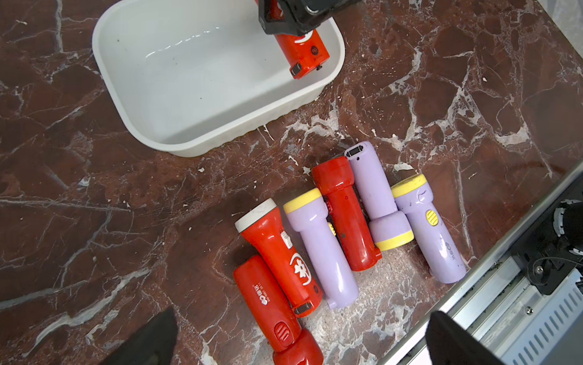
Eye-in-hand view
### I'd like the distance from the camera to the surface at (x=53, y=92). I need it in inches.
12.1

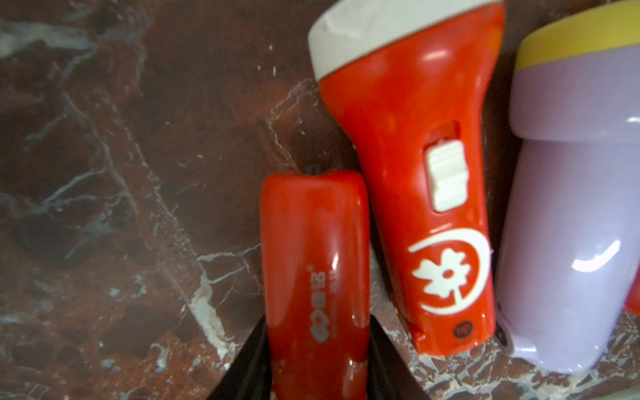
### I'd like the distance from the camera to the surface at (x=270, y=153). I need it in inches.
3.6

